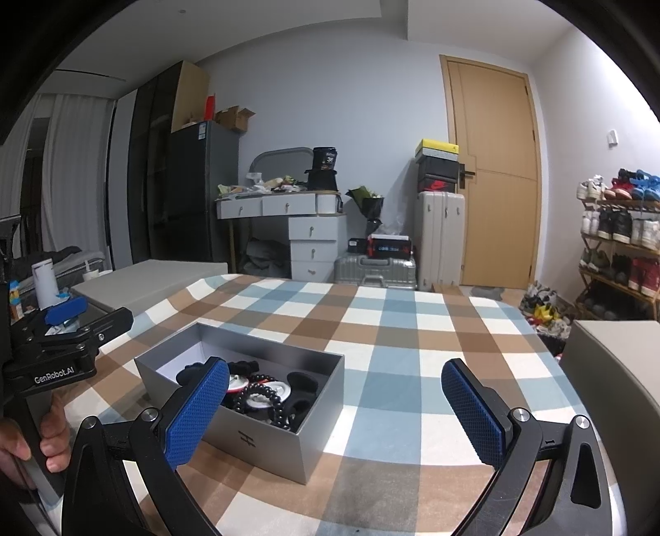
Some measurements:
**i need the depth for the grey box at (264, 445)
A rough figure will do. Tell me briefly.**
Approximately 0.14 meters.

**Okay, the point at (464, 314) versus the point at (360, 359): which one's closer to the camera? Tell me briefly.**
That would be the point at (360, 359).

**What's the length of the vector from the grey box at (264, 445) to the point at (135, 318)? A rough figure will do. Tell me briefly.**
About 0.39 meters apart.

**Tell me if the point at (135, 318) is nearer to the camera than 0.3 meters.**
no

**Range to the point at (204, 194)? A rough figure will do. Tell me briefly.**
It's about 1.71 meters away.

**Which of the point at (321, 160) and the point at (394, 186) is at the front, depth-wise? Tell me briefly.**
The point at (321, 160) is closest.

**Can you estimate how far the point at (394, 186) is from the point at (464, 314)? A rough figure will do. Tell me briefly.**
approx 1.72 meters

